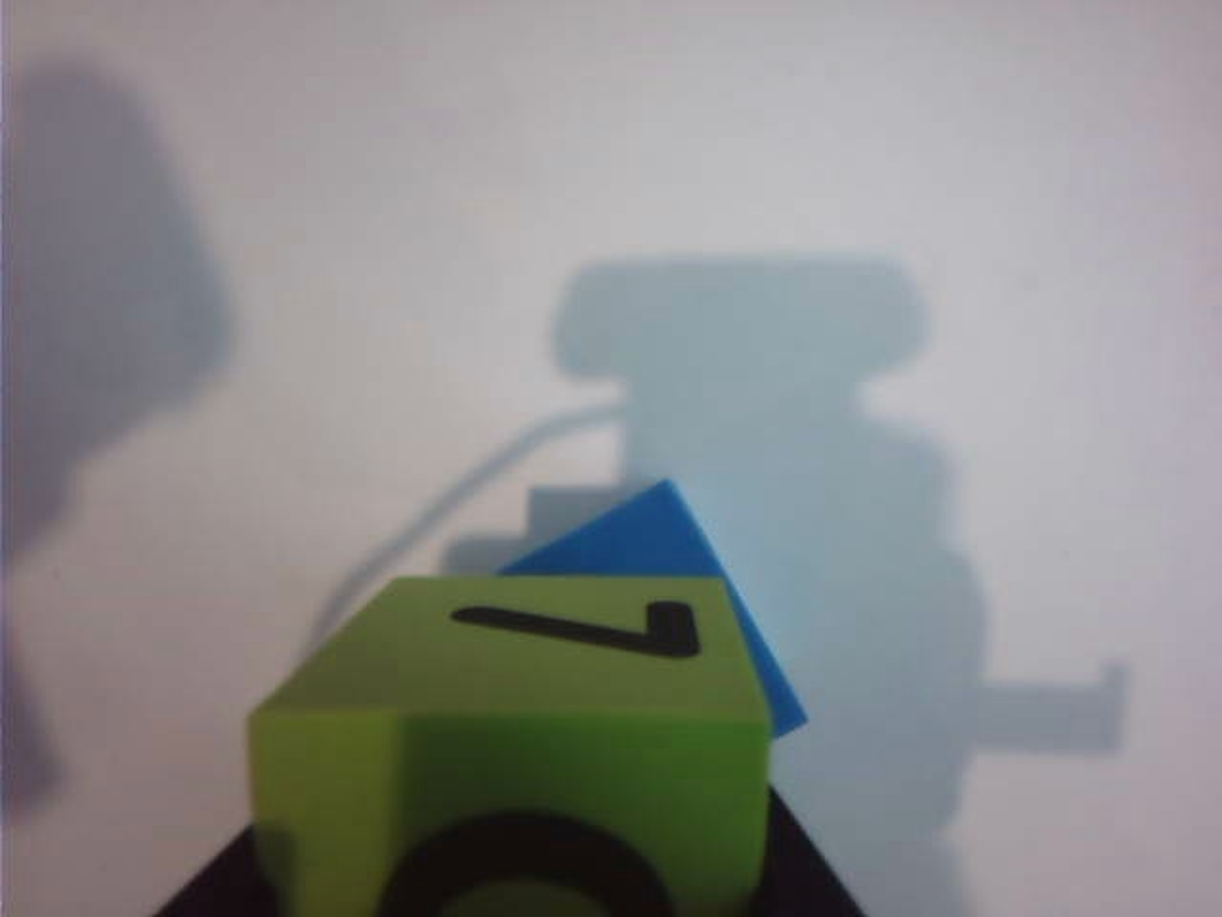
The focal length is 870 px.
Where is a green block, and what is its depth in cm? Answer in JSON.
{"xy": [482, 711], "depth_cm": 7.5}
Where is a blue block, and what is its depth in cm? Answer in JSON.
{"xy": [652, 535], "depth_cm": 16.7}
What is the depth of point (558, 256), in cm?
21.5
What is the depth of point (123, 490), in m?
0.223
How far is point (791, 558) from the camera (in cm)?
20.5
